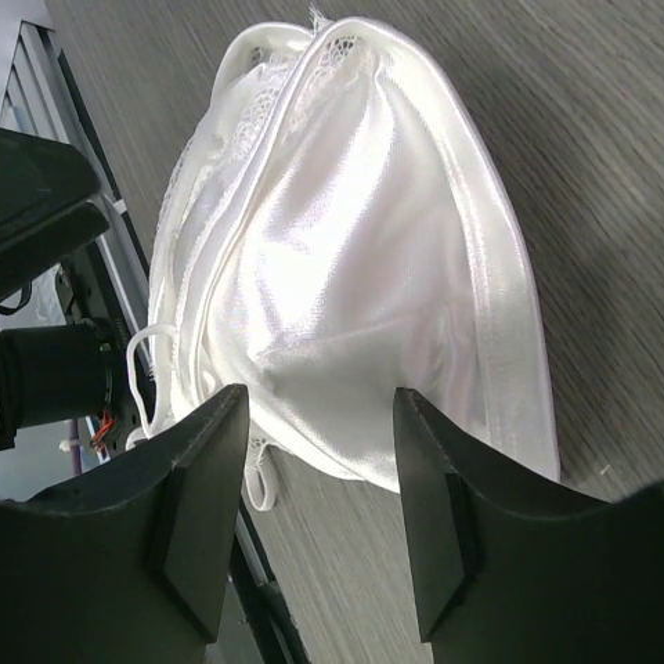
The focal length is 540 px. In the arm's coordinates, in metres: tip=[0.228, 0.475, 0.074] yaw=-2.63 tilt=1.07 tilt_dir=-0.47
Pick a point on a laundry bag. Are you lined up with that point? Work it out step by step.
Laundry bag: at (340, 262)
Spot straight below the gripper: (318, 396)
Gap right in the picture ≈ 0.011 m
Gap up in the picture ≈ 0.036 m
Picture right, in the arm's axes = (cos(yaw), sin(yaw)) = (cos(-2.63), sin(-2.63)) = (-0.872, -0.490)
Picture up, in the arm's axes = (-sin(yaw), cos(yaw)) = (0.490, -0.872)
Move = gap right × picture right + gap up × picture up = 0.011 × (-0.872, -0.490) + 0.036 × (0.490, -0.872) = (0.008, -0.037) m
New position = tip + move = (0.228, 0.475) + (0.008, -0.037) = (0.236, 0.438) m
Distance to move = √(0.008² + (-0.037)²) = 0.038 m
Lined up (within 0.02 m)? 0.038 ≥ 0.02, so no
